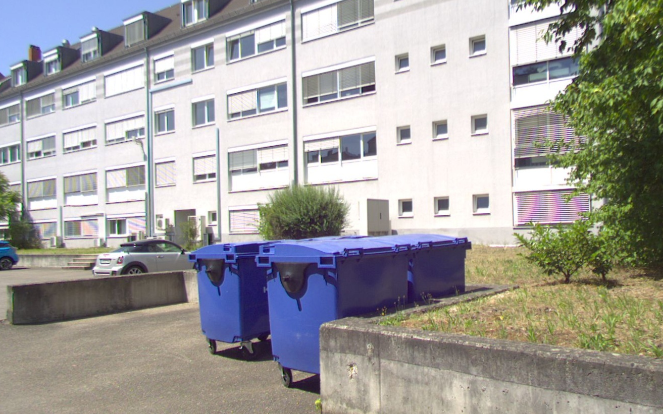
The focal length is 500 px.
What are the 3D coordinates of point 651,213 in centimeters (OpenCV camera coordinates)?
(459, 8, 684)

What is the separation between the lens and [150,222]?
31725 millimetres

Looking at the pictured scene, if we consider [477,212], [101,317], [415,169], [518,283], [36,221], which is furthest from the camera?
[36,221]

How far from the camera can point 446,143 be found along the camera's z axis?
66.5ft

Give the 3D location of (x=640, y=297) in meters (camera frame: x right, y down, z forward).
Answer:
(2.74, 0.78, 4.22)

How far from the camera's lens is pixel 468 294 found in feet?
17.1

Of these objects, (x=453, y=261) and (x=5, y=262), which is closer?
(x=453, y=261)

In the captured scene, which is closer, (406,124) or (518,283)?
(518,283)

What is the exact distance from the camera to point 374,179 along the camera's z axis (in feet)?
73.1

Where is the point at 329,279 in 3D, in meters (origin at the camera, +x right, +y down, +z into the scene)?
(-0.01, 0.58, 4.18)

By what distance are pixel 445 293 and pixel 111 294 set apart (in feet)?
22.9

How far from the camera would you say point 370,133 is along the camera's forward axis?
22.6m

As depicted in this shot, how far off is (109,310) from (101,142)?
28361mm

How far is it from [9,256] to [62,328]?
2192 cm

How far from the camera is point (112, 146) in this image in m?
34.4

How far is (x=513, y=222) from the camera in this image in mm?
18537

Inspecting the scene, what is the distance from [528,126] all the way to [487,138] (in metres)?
1.63

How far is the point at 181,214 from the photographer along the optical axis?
30.8m

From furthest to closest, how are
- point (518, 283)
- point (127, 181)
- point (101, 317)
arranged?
1. point (127, 181)
2. point (101, 317)
3. point (518, 283)

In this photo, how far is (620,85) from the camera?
488 centimetres

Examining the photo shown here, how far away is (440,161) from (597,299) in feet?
53.7

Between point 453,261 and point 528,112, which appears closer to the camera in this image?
point 453,261

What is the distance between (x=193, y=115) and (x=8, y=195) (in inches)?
705
